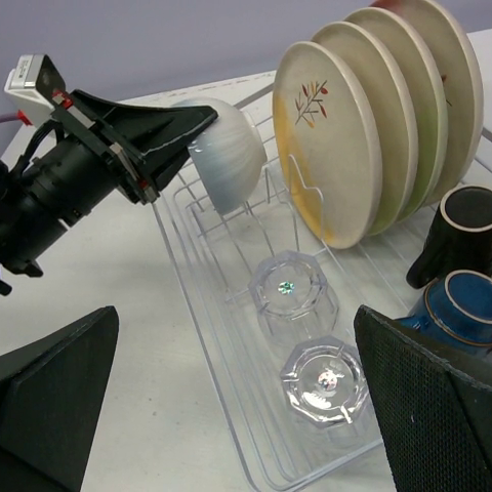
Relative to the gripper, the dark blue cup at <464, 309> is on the right.
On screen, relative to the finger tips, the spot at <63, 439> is lower.
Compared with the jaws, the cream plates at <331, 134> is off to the right.
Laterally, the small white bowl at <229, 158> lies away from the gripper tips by 0.006 meters left.
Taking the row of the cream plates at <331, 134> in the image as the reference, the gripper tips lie below it.
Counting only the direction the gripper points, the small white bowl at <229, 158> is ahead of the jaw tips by 0.206 meters.
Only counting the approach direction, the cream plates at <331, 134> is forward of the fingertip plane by 0.248 meters.
